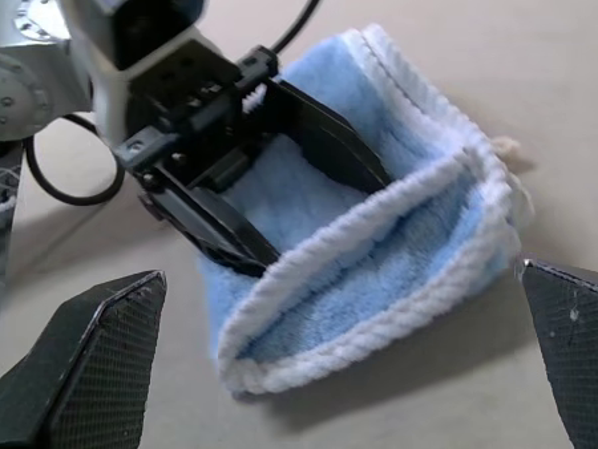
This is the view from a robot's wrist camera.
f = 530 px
**Question:** Need to know if the towel at pixel column 372, row 243 is further from the camera than the spot at column 85, row 312. Answer yes or no.
**Answer:** Yes

**Question:** Distance, the towel at pixel column 372, row 243 to the spot at column 492, row 110? In cm, please.
**Answer:** 12.0

**Question:** How far is the spot at column 85, row 312 from the spot at column 479, row 266? In cm, please.
**Answer:** 12.4

**Question:** which of the spot at column 504, row 100 and the spot at column 425, row 324 does the camera see from farther away
**Answer:** spot at column 504, row 100

**Question:** How far away from the viewer does the spot at column 492, row 110 sit? In cm, please.
**Answer:** 25.4

**Question:** Distance of the spot at column 479, row 266 from the lens? In cm, please.
**Answer:** 16.2

**Question:** Can you tell how far the spot at column 323, row 44 is from the camera? In cm, please.
**Answer:** 25.1

**Question:** Compute the depth of the spot at column 116, row 0 in camera coordinates. In cm, please.
**Answer:** 16.1

